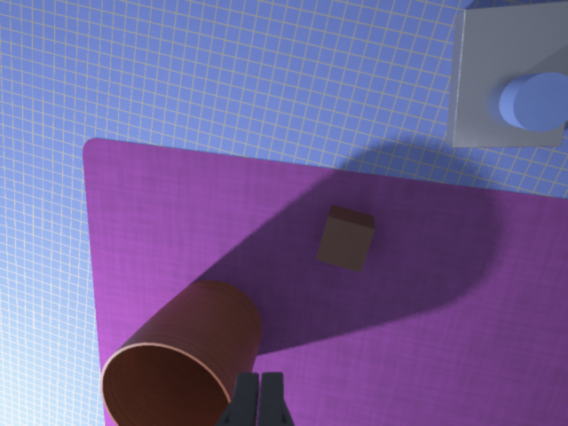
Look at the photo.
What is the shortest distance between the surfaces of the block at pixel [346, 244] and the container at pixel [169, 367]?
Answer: 81mm
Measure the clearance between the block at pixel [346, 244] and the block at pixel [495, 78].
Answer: 73mm
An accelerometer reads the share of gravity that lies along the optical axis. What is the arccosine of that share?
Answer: 21°
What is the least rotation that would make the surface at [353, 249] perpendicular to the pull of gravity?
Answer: 0°
